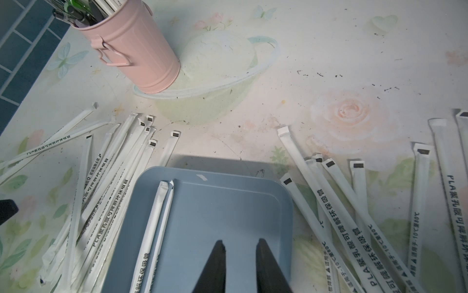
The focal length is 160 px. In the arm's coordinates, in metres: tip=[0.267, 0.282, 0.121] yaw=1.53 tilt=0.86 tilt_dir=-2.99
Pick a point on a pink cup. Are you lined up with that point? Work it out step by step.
Pink cup: at (127, 39)
Where the gripper would land if it went straight down: (257, 233)
Error right in the picture ≈ -0.156 m
Error up in the picture ≈ 0.225 m
Picture right, in the arm's axes = (cos(yaw), sin(yaw)) = (cos(1.53), sin(1.53)) = (0.041, 0.999)
Picture up, in the arm's axes = (-sin(yaw), cos(yaw)) = (-0.999, 0.041)
Move = error right × picture right + error up × picture up = -0.156 × (0.041, 0.999) + 0.225 × (-0.999, 0.041) = (-0.231, -0.147) m
Goal = tip + move = (0.267, 0.282) + (-0.231, -0.147) = (0.036, 0.135) m
Length of the move = √((-0.231)² + (-0.147)²) = 0.274 m
Lined up (within 0.02 m)? 0.274 ≥ 0.02, so no
